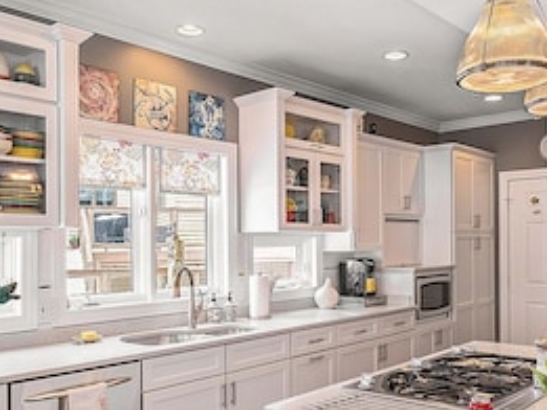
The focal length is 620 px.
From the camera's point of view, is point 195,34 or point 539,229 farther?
point 539,229

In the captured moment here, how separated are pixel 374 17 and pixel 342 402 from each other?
91.3 inches

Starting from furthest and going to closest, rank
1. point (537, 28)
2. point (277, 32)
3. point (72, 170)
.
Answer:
1. point (277, 32)
2. point (72, 170)
3. point (537, 28)

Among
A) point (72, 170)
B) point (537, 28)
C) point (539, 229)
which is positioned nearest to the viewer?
point (537, 28)

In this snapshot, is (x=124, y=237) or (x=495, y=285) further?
(x=495, y=285)

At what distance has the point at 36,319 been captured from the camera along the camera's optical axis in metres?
3.24

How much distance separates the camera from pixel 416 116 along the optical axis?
594 centimetres

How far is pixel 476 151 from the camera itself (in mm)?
5672

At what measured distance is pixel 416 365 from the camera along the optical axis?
7.62 feet

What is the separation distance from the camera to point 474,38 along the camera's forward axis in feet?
5.25

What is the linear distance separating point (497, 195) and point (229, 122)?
2971mm

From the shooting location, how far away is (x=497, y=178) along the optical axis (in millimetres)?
5862

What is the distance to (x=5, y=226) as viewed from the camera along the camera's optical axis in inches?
115

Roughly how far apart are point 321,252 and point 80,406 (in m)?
2.53

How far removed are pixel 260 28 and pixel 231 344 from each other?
5.87 feet

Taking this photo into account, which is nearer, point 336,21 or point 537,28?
point 537,28

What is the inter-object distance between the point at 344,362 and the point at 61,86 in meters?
2.45

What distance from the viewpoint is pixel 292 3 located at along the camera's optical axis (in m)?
3.27

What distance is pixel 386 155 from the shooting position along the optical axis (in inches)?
207

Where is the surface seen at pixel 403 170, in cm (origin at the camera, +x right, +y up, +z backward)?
(115, 29, -542)

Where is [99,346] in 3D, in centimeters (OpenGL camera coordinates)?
(-87, -73, -319)

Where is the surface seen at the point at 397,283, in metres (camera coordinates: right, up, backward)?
(1.03, -0.66, -5.03)

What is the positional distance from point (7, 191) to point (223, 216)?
156 cm
